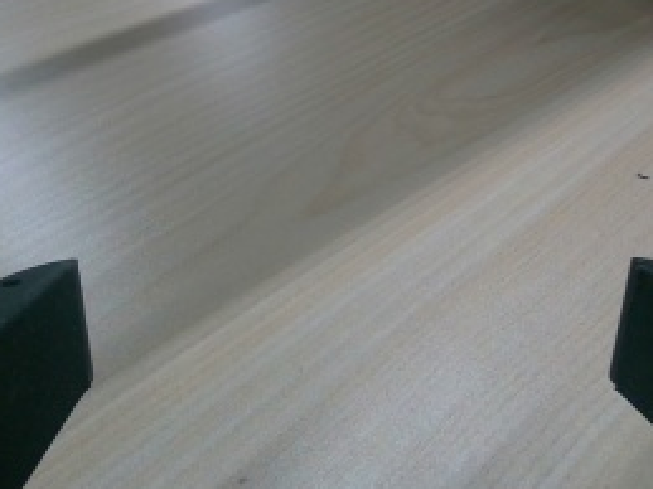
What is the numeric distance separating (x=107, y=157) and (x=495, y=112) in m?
0.14

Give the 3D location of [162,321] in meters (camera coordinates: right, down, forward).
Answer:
(-0.041, 0.019, 0.137)

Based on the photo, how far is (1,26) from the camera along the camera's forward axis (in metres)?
0.30

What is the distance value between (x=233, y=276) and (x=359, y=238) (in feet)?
0.12

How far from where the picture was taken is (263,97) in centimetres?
22.0

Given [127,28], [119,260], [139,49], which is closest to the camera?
[119,260]

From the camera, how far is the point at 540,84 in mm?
212

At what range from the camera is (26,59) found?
0.27 meters

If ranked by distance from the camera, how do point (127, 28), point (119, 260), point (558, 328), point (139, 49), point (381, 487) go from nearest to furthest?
1. point (381, 487)
2. point (558, 328)
3. point (119, 260)
4. point (139, 49)
5. point (127, 28)

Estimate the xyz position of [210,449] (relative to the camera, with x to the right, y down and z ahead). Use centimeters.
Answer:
(-2.4, 4.2, 11.1)

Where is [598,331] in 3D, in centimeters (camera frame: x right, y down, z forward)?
(6.1, 2.0, 12.6)

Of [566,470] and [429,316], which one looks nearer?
[566,470]

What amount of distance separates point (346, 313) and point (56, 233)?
0.315 ft

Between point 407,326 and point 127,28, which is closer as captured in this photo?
point 407,326

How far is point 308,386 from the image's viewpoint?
0.12m

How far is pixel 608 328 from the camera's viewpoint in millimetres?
126

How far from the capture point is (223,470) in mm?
107

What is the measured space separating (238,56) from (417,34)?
0.08 meters

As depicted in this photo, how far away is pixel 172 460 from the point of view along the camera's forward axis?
11.0cm

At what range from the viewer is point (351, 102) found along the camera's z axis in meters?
0.21

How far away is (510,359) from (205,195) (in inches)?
4.06

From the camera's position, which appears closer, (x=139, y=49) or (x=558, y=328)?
(x=558, y=328)

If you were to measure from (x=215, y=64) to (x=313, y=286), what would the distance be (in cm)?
14.7
